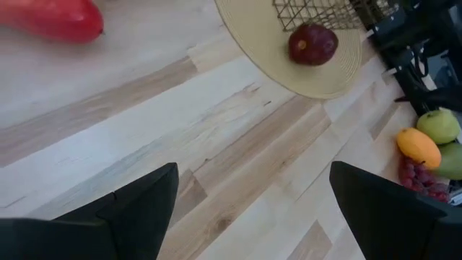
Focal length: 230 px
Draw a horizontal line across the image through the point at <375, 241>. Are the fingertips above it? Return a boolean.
true
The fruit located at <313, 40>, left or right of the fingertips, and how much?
11.6 cm right
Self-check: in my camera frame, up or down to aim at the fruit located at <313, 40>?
up
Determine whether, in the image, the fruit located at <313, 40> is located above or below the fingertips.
above
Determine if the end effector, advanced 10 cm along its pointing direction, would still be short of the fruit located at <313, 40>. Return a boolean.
true
